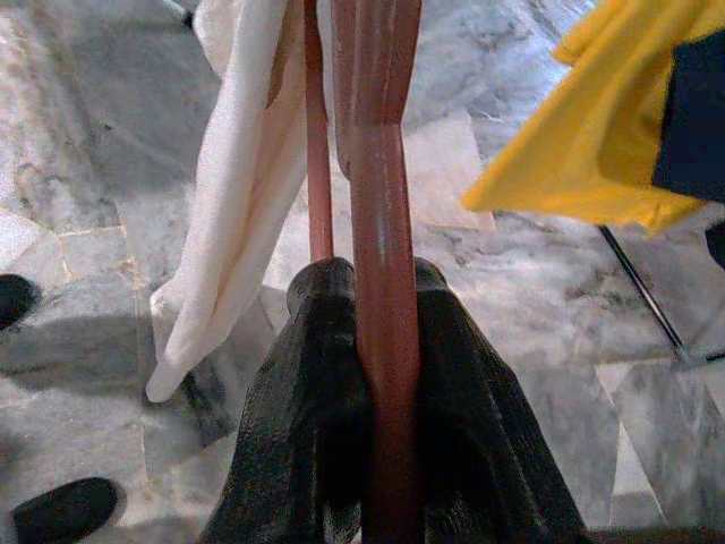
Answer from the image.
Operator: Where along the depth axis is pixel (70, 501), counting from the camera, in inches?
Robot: 23 in.
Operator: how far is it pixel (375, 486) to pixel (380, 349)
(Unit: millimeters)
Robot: 18 mm.
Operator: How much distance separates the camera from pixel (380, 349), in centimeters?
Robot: 6 cm.
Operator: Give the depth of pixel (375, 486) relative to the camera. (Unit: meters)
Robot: 0.06 m.
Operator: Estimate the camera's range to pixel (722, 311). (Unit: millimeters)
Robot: 1155 mm.
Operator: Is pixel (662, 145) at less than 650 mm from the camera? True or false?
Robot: True.
